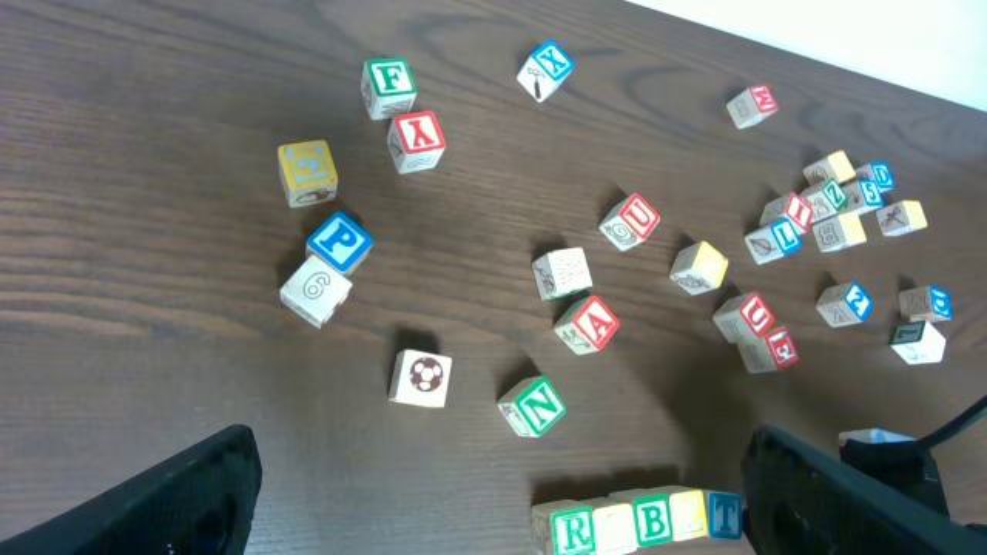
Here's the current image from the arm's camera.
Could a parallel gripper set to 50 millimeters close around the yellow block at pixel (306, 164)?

Yes

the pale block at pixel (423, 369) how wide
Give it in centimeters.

3.3 centimeters

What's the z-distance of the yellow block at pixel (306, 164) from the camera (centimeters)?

31.1 centimeters

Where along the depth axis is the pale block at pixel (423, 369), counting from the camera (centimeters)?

30.5 centimeters

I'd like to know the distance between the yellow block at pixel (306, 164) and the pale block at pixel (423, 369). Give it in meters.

0.147 meters

